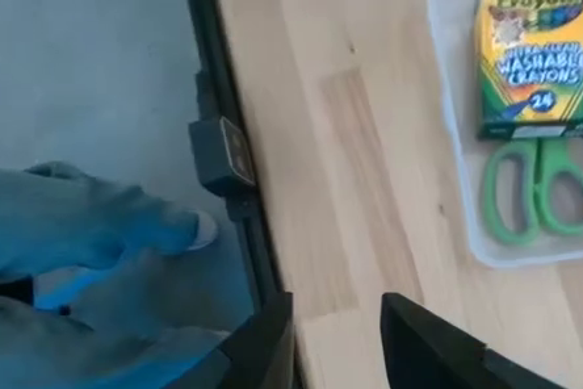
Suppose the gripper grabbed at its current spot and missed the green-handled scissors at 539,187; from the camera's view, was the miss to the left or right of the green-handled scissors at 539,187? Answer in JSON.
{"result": "left"}

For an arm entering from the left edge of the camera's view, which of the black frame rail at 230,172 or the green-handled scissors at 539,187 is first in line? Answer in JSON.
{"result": "the black frame rail"}

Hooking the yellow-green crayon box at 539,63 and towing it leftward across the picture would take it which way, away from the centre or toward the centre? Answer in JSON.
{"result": "toward the centre"}

